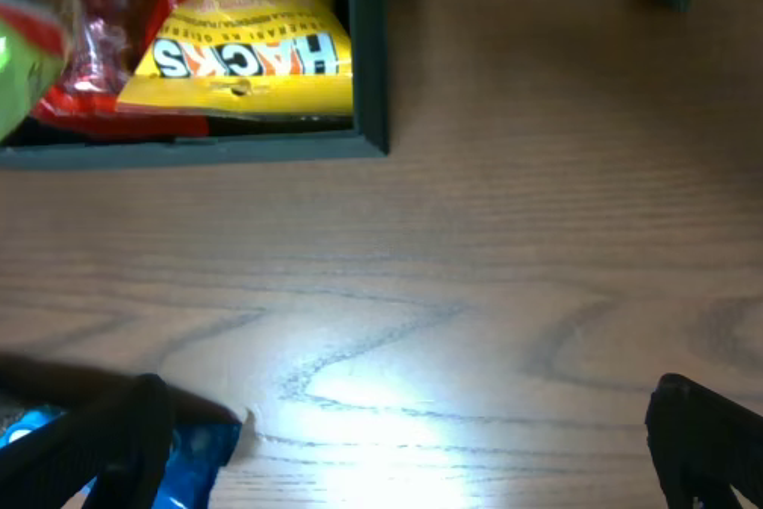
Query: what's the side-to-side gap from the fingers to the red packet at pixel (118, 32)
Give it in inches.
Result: 5.5in to the left, approximately.
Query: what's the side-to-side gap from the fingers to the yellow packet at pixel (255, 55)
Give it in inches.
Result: 2.8in to the left, approximately.
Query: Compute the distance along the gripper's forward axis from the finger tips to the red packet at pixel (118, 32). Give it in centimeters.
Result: 18.2cm along the approach axis.
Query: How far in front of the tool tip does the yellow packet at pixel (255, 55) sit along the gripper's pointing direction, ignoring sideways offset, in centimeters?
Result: 16.5cm from the fingertips.
